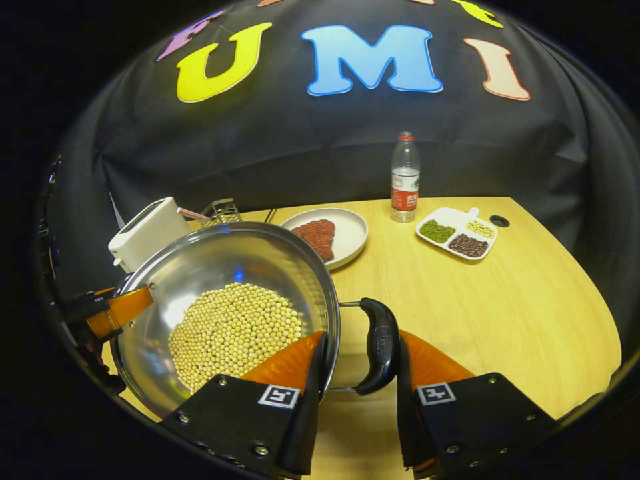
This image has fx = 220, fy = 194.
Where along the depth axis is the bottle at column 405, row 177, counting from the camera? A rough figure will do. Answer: 39 cm from the camera.
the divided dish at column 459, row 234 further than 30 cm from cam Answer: yes
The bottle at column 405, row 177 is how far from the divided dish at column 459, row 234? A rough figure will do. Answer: Best guess: 18 cm.
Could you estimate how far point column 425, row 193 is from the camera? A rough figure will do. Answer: Somewhere near 52 cm.
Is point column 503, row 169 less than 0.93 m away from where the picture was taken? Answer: yes
